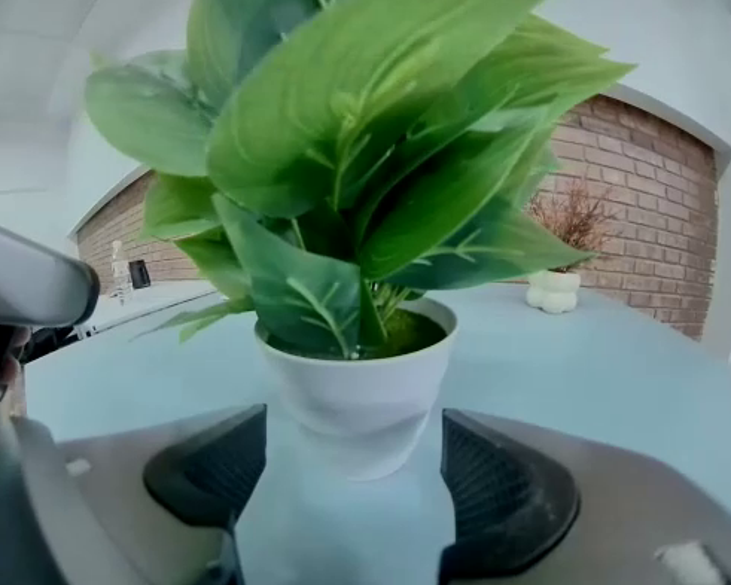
[request] Give the depth of the point at (x=526, y=384) relative to the camera. In mm, please. No need to be exact.
[reply] 187
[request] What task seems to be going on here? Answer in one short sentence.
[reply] The gripper seems to be lining up to grasp or move the potted plant in front of it.
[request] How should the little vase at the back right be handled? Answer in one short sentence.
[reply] Hold it gently by its base and keep it upright so the thin, dry stems don't get snapped.
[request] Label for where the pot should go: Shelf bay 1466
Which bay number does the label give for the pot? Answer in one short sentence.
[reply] The label says the pot should go in shelf bay 1466.
[request] What's the distance from my viewpoint to the point at (x=209, y=396), in mm? No need to be exact.
[reply] 179
[request] please estimate depth for the point at (x=438, y=432)
In mm, please. No need to be exact.
[reply] 146
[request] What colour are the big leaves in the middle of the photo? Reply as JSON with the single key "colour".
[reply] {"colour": "green"}
[request] is the small white pot located at (x=356, y=395) nearer to camera compared to the point at (x=487, y=323)
[reply] Yes
